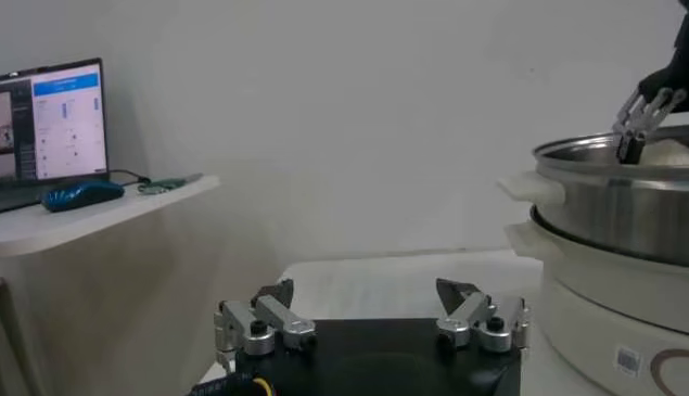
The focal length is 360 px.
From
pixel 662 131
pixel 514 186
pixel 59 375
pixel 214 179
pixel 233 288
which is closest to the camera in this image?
pixel 514 186

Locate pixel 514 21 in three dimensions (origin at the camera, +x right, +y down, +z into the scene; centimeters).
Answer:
(28.7, -29.8, 59.7)

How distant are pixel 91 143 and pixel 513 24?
0.822 m

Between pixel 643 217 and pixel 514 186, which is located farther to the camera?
pixel 514 186

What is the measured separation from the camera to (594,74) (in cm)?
59.2

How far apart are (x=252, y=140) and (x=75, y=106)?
361 mm

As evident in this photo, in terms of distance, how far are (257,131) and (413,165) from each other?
1.052 ft

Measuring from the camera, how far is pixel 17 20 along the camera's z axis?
0.769 metres

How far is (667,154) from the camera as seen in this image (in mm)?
396

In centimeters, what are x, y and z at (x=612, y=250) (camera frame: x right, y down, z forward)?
(22.3, 4.3, 29.1)

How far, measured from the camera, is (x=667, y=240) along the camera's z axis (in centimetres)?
25.9

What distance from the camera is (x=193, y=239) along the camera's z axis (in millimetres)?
808

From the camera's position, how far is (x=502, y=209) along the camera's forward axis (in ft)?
2.206

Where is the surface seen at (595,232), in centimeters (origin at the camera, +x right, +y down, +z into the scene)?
(21.8, 3.0, 30.5)

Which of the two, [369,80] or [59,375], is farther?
[59,375]

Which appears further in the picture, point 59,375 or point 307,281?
point 59,375

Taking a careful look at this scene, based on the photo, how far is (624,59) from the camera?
1.899ft

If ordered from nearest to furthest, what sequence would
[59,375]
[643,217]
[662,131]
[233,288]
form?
[643,217] → [662,131] → [233,288] → [59,375]

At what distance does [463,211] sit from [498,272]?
0.140 metres

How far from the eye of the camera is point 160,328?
2.888 ft

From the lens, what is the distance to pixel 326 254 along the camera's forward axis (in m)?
0.757

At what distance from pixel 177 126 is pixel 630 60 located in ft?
2.778

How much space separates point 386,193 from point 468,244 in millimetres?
189
